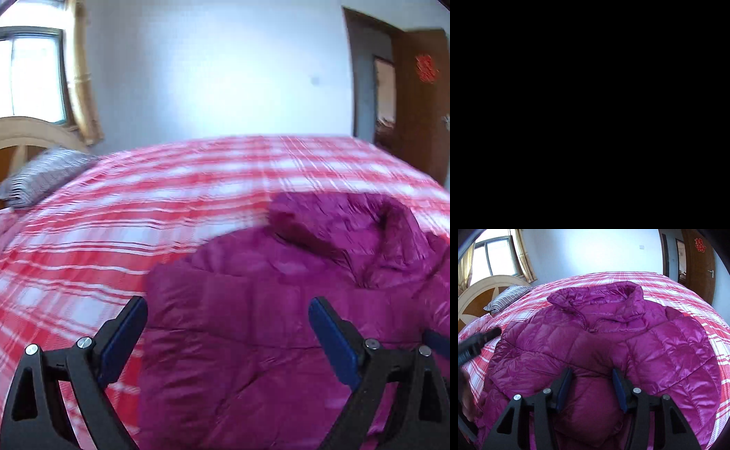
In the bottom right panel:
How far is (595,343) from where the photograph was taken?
134 millimetres

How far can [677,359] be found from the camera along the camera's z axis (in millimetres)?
100

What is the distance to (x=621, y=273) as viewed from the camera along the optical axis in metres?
0.78

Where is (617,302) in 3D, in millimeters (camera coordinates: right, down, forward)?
(68, -107, 240)

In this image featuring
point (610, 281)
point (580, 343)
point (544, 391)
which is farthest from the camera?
point (610, 281)

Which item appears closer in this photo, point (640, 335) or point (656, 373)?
point (656, 373)

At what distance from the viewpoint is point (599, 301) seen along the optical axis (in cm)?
25.7

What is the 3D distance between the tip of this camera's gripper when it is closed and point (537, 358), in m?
0.08

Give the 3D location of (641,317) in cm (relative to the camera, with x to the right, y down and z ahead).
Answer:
(9.2, -5.1, 16.9)

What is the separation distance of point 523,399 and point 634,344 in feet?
0.48

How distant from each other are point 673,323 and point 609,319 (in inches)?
4.72

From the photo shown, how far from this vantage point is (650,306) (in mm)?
198

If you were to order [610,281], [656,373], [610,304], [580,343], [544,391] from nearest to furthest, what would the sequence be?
[544,391] → [656,373] → [580,343] → [610,304] → [610,281]

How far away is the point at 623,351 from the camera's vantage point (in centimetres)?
13.0

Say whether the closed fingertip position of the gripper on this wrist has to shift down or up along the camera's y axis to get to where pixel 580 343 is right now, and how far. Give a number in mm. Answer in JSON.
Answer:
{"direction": "up", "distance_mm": 39}

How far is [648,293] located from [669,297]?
0.09 metres

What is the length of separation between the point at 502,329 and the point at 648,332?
53.9cm

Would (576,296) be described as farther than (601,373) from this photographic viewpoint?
Yes

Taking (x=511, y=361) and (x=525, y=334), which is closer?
(x=511, y=361)

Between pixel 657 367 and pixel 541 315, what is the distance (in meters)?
0.28

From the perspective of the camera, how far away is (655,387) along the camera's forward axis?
94 millimetres

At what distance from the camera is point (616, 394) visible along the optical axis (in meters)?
0.10

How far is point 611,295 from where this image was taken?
0.25 m

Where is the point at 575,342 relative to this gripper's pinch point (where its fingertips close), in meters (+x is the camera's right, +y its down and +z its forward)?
(-0.021, -0.040, 0.005)

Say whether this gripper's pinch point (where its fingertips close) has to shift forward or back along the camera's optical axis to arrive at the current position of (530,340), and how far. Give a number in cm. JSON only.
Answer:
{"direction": "forward", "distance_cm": 5.0}

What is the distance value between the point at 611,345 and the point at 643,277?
2.292 ft

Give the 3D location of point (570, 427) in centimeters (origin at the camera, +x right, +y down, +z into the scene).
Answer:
(-1.9, 7.8, 7.4)
